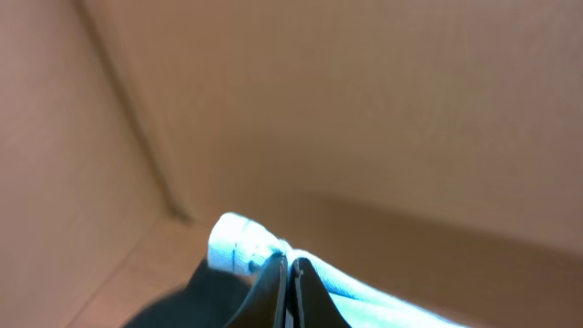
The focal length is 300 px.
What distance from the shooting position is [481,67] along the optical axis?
26.7cm

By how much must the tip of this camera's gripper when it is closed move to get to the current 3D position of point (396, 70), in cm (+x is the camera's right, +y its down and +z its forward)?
(10.4, -12.7, 19.7)

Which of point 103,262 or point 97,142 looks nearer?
point 97,142

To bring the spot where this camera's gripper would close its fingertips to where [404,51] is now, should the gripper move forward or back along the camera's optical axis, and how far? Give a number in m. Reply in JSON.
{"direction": "forward", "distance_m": 0.182}

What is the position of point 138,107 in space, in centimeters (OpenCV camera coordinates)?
(-24.8, -9.3, 47.2)

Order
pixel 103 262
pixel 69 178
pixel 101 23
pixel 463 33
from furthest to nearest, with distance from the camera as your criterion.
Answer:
pixel 103 262, pixel 69 178, pixel 101 23, pixel 463 33

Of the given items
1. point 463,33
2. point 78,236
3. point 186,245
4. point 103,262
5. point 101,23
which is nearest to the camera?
point 463,33

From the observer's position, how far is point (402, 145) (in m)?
0.351

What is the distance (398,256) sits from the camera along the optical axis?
0.514 meters

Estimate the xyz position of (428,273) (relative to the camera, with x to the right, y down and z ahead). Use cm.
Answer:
(24.1, 19.3, 52.0)

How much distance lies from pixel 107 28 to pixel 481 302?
0.737 meters

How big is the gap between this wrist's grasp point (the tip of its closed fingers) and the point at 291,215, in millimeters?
436

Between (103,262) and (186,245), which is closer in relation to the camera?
(103,262)

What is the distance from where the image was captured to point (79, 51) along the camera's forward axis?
416mm

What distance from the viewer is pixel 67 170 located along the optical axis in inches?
17.78

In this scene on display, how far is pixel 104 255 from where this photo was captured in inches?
22.51

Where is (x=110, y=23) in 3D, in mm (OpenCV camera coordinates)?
(-232, -180, 373)

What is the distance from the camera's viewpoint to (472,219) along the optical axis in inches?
15.70

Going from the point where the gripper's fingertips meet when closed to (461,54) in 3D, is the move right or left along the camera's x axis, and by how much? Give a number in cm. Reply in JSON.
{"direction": "right", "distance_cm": 15.3}

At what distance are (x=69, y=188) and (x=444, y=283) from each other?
653 mm

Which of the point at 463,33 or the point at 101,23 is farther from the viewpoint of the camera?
the point at 101,23

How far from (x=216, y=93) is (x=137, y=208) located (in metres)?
0.375

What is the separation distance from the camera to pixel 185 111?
0.433m

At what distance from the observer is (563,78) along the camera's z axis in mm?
253

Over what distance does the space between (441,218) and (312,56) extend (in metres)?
0.287

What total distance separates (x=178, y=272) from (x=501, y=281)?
599 millimetres

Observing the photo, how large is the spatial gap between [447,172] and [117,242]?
24.09 inches
